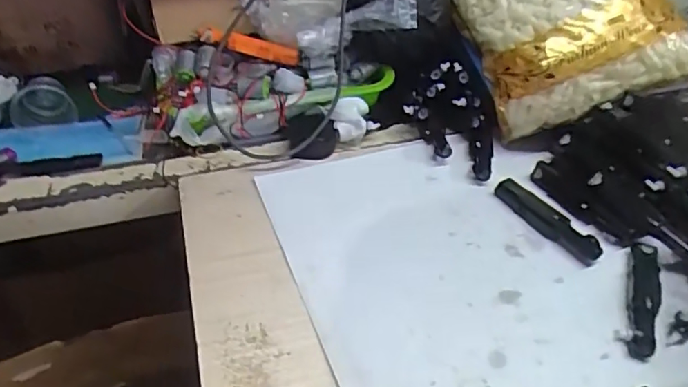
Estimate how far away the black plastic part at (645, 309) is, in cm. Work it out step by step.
Opposite edges: (647, 244), (642, 361)
Real span ≈ 10.3 cm
Span in pixels = √((647 − 642)² + (361 − 244)²) = 117 px
Focal length ≈ 550 px
Depth = focal length × real span ÷ span in pixels = 550 × 10.3 ÷ 117 = 48.4 cm
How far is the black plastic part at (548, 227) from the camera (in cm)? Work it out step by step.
Opposite edges: (497, 184), (599, 257)
Real span ≈ 12.8 cm
Span in pixels = √((599 − 497)² + (257 − 184)²) = 125 px
Depth = focal length × real span ÷ span in pixels = 550 × 12.8 ÷ 125 = 56.3 cm
